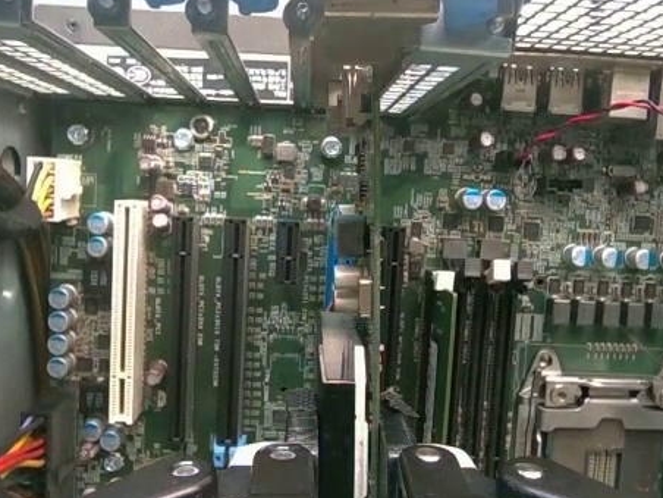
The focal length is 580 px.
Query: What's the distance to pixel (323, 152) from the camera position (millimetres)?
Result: About 228 mm from the camera.
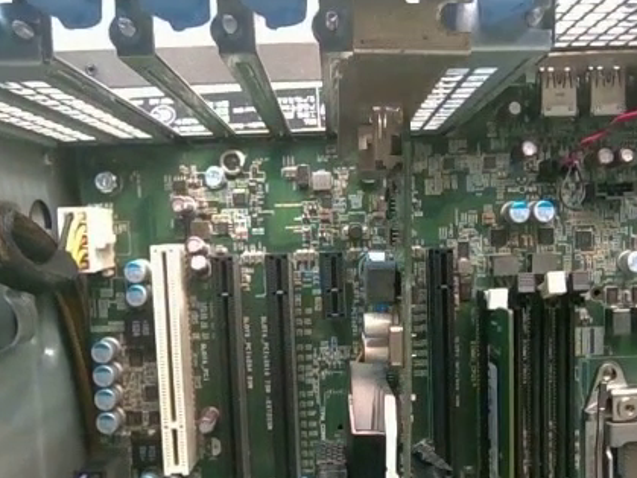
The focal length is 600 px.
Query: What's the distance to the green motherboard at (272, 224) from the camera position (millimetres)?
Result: About 233 mm from the camera.
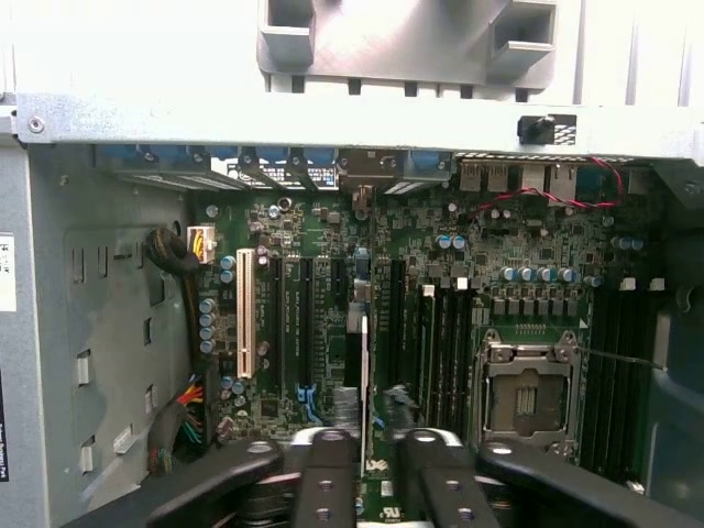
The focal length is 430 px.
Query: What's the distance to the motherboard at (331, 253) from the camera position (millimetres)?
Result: About 296 mm from the camera.
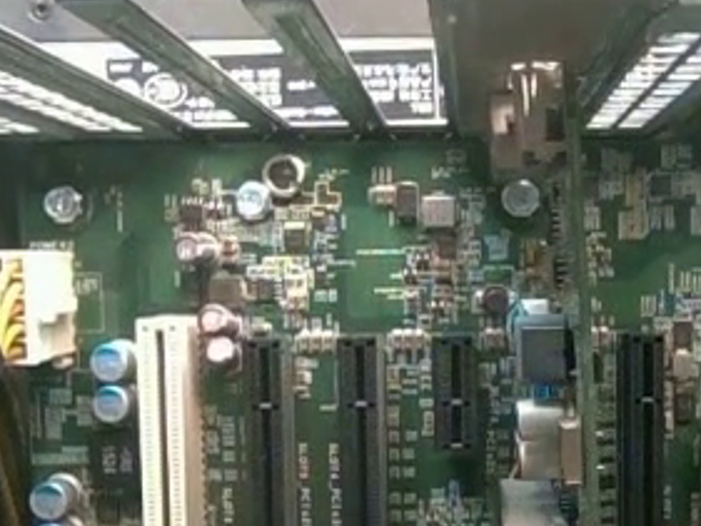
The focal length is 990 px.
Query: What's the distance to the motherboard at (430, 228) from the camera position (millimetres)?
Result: About 218 mm from the camera.
